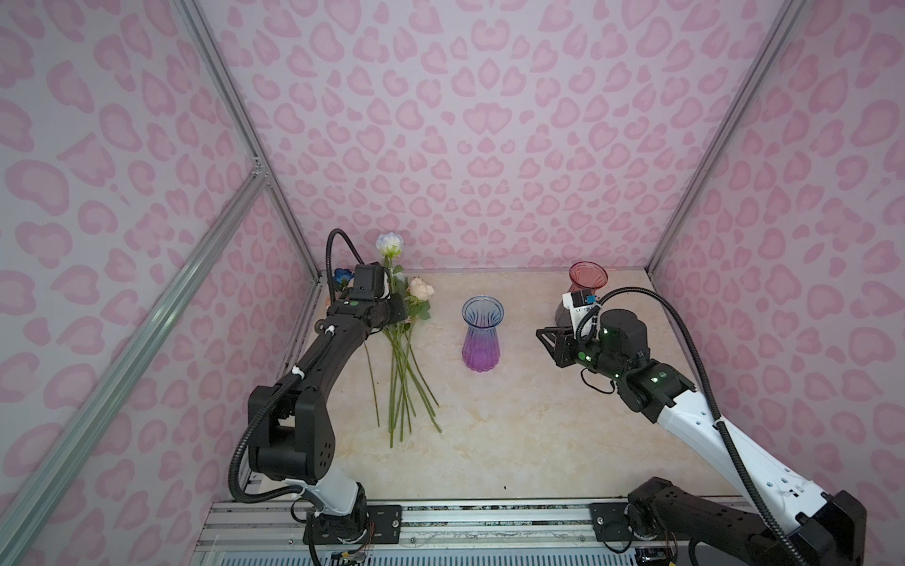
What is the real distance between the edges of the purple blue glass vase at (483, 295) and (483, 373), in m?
0.239
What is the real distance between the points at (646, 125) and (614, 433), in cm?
78.0
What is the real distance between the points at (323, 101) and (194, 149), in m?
0.302
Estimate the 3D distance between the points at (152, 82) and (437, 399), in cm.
87.7
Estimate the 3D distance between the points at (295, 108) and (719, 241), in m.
1.148
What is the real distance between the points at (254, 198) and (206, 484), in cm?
66.8
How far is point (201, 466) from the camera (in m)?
0.760
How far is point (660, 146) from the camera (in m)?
0.936
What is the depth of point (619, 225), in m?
1.128
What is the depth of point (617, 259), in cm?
124.2
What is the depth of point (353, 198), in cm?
105.1
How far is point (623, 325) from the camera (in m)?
0.560
